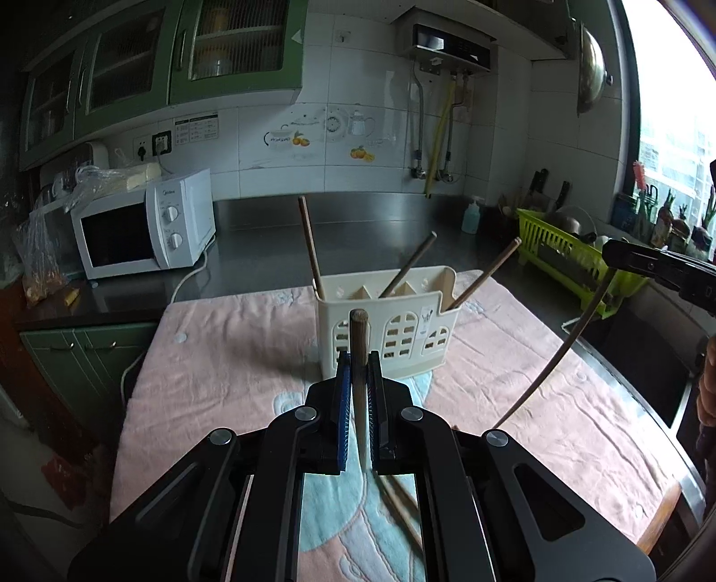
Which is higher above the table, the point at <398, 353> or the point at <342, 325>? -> The point at <342, 325>
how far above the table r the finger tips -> 20.1 cm
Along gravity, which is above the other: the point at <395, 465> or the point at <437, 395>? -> The point at <395, 465>
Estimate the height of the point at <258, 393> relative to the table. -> 0.0 cm
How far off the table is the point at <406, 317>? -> 11.0 cm
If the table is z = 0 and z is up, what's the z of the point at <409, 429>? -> 22.4 cm
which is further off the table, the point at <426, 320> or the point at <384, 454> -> The point at <384, 454>
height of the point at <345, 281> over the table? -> 13.4 cm
